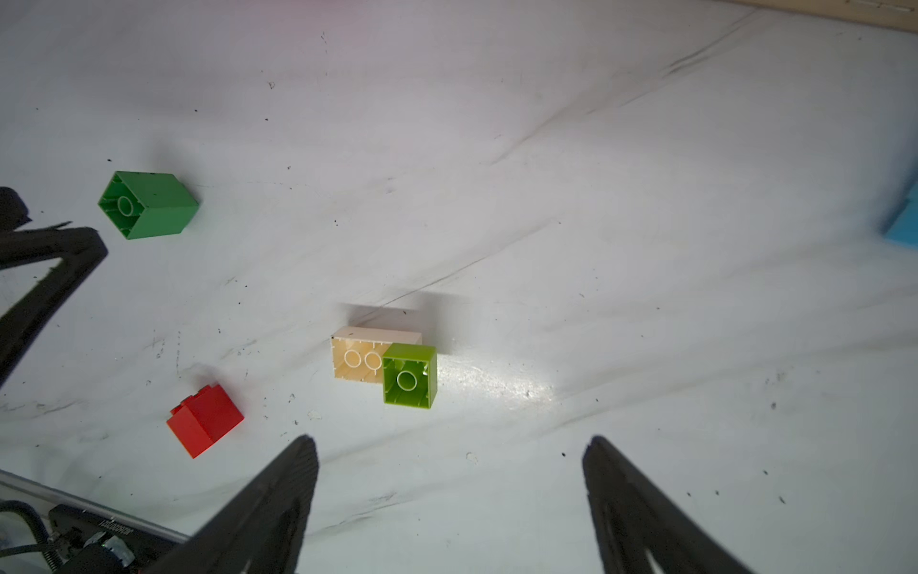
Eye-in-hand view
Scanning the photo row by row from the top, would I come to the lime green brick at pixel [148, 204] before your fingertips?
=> Yes
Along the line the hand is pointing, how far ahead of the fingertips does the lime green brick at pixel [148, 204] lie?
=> About 15 centimeters
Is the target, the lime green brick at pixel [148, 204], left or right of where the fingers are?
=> Left
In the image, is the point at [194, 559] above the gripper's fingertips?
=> No
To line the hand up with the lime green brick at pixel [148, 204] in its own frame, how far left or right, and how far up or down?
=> Left by 21 centimeters and up by 3 centimeters
